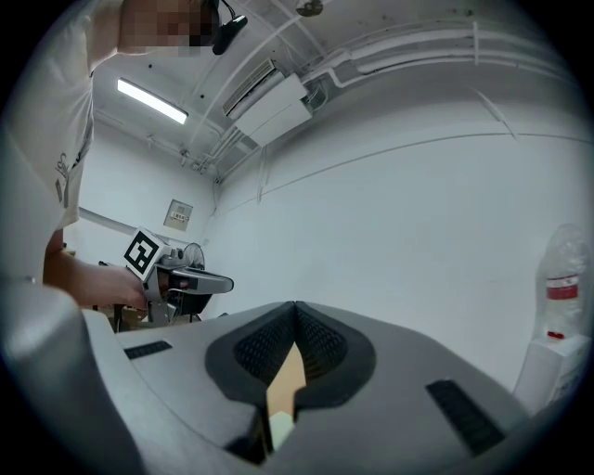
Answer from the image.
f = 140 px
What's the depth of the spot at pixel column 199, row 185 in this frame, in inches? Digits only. 102.2
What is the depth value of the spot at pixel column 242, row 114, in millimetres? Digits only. 1300
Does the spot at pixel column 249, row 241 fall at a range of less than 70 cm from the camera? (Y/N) N
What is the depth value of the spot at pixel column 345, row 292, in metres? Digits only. 0.803
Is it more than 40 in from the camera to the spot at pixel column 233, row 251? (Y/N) Y
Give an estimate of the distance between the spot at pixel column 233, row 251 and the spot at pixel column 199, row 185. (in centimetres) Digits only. 201.1
